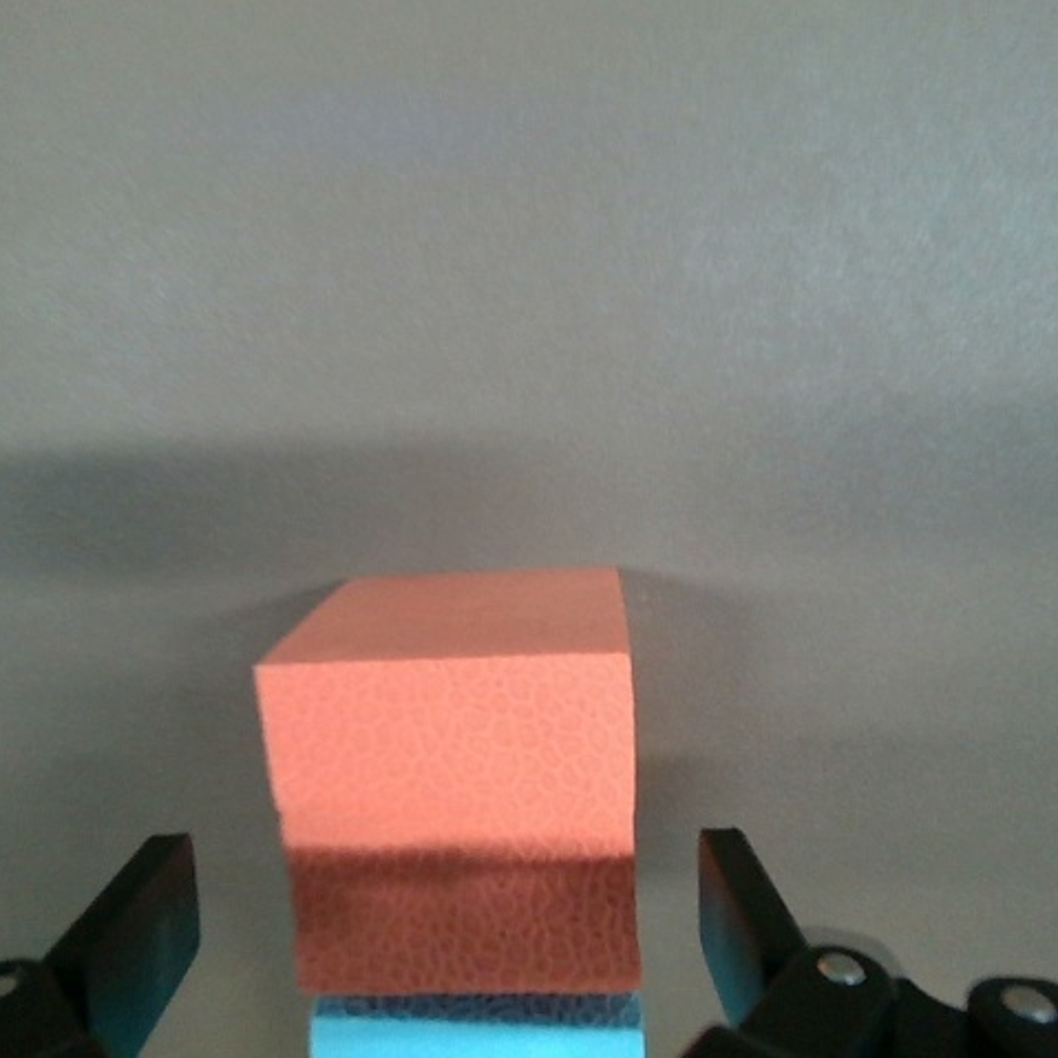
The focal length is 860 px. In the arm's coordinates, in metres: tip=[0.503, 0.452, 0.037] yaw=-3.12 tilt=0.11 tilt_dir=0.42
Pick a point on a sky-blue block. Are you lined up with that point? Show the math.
Sky-blue block: at (352, 1025)
Going straight down, the gripper lands at: (450, 842)
Offset right in the picture ≈ -0.014 m
Offset up in the picture ≈ -0.023 m
Picture right, in the arm's axes = (cos(yaw), sin(yaw)) = (cos(-3.12), sin(-3.12)) = (-1.000, -0.022)
Picture up, in the arm's axes = (-sin(yaw), cos(yaw)) = (0.022, -1.000)
Move = offset right × picture right + offset up × picture up = -0.014 × (-1.000, -0.022) + (-0.023) × (0.022, -1.000) = (0.013, 0.023) m
Target = tip + move = (0.503, 0.452) + (0.013, 0.023) = (0.516, 0.475) m
Length of the move = √(0.013² + 0.023²) = 0.026 m
Lined up (within 0.02 m)? 0.026 ≥ 0.02, so no
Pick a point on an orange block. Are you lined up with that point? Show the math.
Orange block: at (449, 714)
Going straight down, the gripper lands at: (450, 842)
Offset right in the picture ≈ 0.005 m
Offset up in the picture ≈ 0.036 m
Picture right, in the arm's axes = (cos(yaw), sin(yaw)) = (cos(-3.12), sin(-3.12)) = (-1.000, -0.022)
Picture up, in the arm's axes = (-sin(yaw), cos(yaw)) = (0.022, -1.000)
Move = offset right × picture right + offset up × picture up = 0.005 × (-1.000, -0.022) + 0.036 × (0.022, -1.000) = (-0.004, -0.036) m
Target = tip + move = (0.503, 0.452) + (-0.004, -0.036) = (0.499, 0.416) m
Length of the move = √((-0.004)² + (-0.036)²) = 0.036 m
Lined up (within 0.02 m)? 0.036 ≥ 0.02, so no
